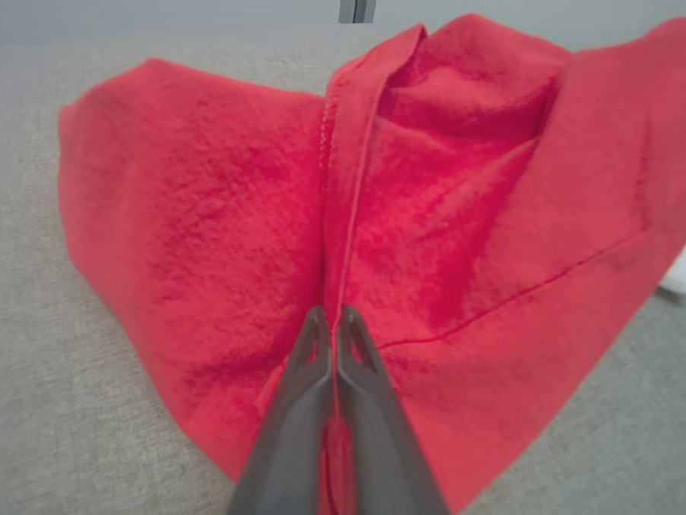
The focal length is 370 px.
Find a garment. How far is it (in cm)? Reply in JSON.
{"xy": [476, 195], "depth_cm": 11.5}
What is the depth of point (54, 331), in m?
0.12
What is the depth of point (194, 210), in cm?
9.9
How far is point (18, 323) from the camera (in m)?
0.12
